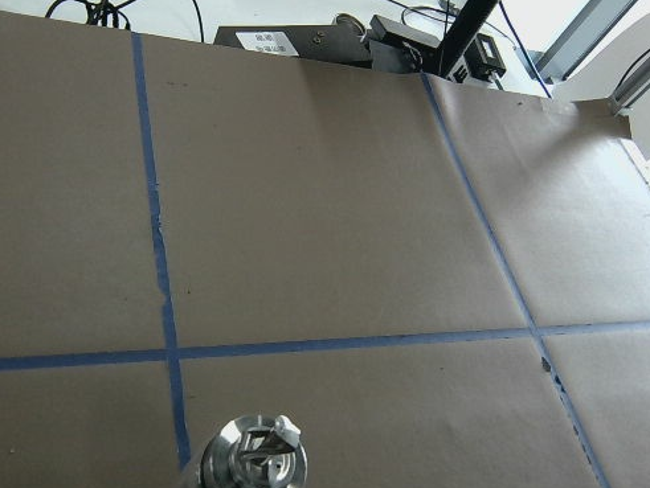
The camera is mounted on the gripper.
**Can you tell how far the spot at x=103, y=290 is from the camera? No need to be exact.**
approx. 50 cm

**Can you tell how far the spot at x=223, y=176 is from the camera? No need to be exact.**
approx. 63 cm

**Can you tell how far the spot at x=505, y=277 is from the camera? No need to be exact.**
approx. 72 cm

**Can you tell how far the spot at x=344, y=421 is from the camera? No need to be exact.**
approx. 53 cm

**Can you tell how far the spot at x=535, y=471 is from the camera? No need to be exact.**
approx. 58 cm

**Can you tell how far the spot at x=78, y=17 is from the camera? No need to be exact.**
approx. 77 cm

